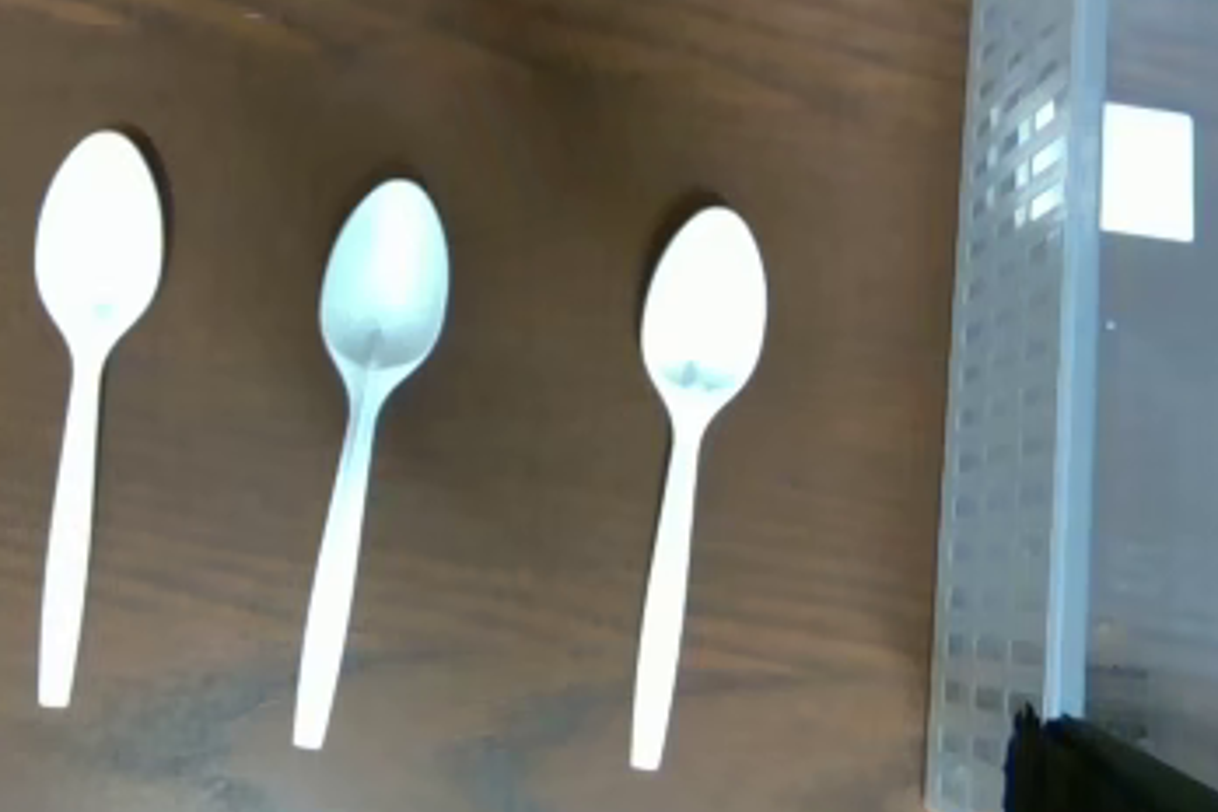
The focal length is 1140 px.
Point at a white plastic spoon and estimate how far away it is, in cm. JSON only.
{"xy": [708, 285], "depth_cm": 34.6}
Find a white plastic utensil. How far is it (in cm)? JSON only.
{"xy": [390, 253], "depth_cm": 33.9}
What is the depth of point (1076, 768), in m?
0.084
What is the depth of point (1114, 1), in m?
0.383
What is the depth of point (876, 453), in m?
0.353
